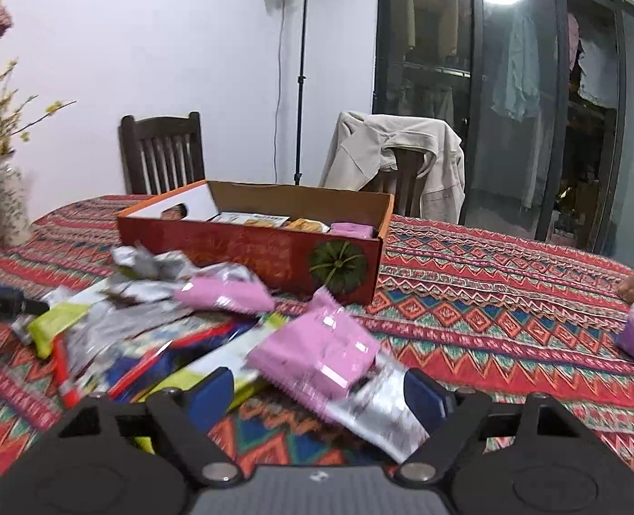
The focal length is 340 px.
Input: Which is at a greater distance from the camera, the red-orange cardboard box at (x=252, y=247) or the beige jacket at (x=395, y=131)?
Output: the beige jacket
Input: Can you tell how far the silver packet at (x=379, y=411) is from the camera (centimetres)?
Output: 17cm
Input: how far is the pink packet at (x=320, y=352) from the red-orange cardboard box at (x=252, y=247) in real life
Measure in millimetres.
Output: 159mm
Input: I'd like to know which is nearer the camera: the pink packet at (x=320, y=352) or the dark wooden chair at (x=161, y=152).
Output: the pink packet
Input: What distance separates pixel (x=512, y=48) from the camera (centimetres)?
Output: 167cm
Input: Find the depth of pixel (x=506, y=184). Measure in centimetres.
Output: 196cm
